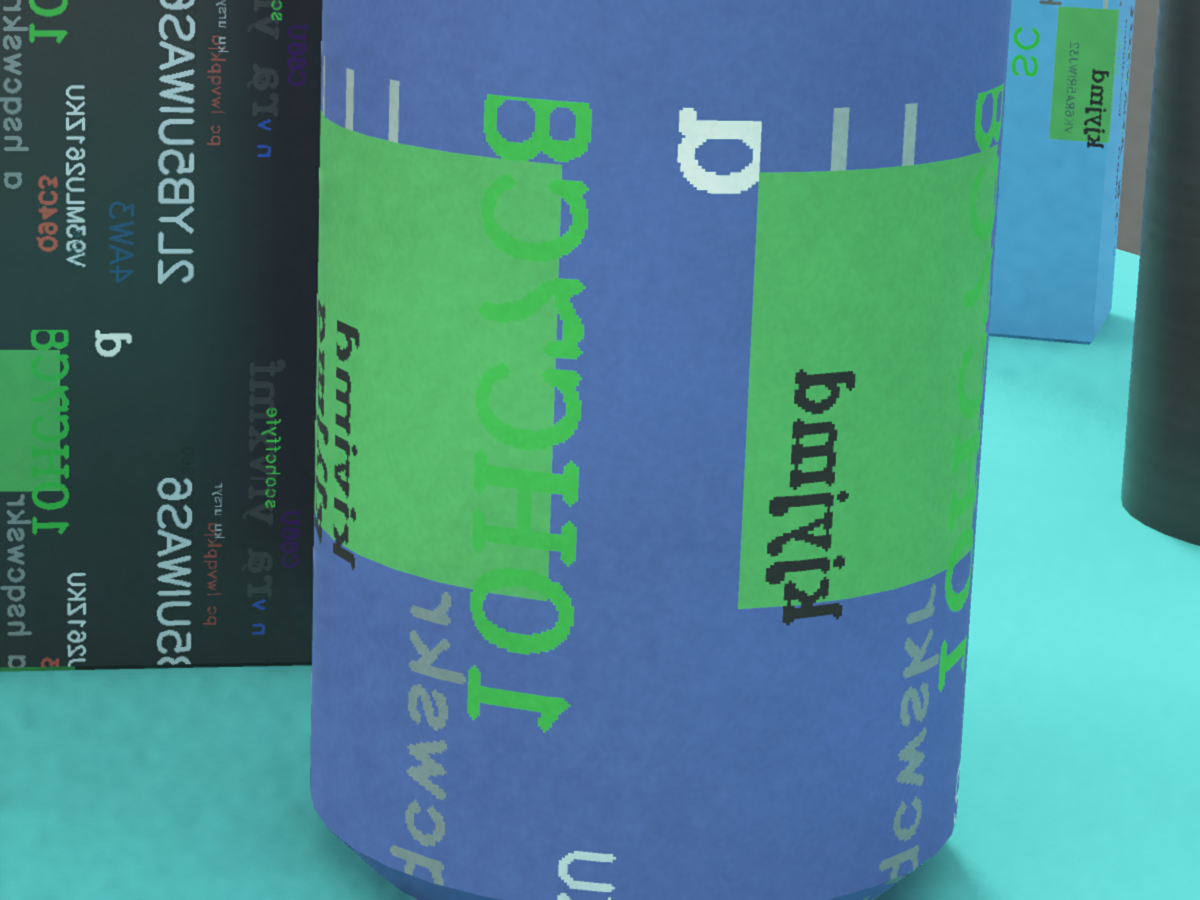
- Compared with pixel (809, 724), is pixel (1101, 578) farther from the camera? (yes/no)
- Yes.
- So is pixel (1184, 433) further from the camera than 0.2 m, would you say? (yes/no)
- Yes.
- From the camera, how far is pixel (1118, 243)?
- Looks like 2.078 m.
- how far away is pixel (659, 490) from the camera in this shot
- 0.322 m, roughly.
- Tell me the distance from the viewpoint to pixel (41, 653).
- It's 0.422 m away.
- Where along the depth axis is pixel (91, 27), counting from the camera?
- Around 0.403 m.
